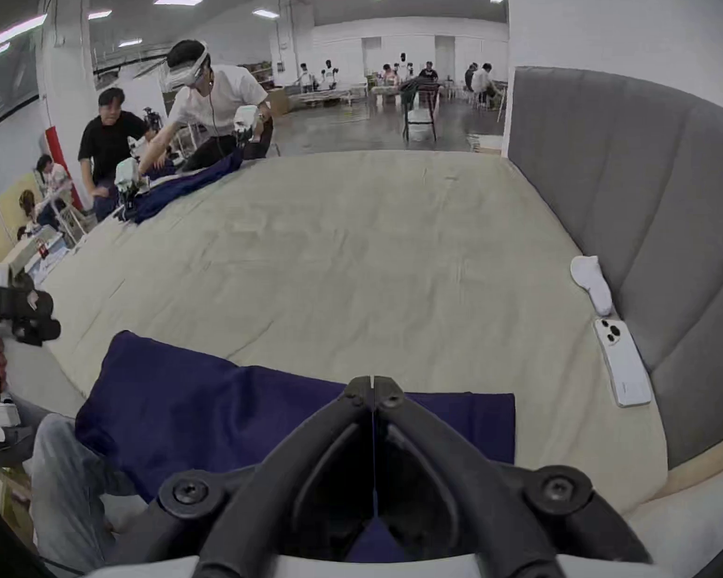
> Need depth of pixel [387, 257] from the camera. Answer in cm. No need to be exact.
Approximately 49 centimetres.
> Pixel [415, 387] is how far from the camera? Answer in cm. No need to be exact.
Approximately 31 centimetres.
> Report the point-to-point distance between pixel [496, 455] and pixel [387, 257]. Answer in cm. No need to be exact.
Approximately 37 centimetres.
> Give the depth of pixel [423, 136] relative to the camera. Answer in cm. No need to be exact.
Approximately 271 centimetres.
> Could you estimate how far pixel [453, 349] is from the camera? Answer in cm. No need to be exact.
Approximately 34 centimetres.
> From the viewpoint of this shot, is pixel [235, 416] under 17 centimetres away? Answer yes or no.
No.
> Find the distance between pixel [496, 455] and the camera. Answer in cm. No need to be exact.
Approximately 23 centimetres.
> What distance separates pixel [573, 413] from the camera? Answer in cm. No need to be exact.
Approximately 24 centimetres.
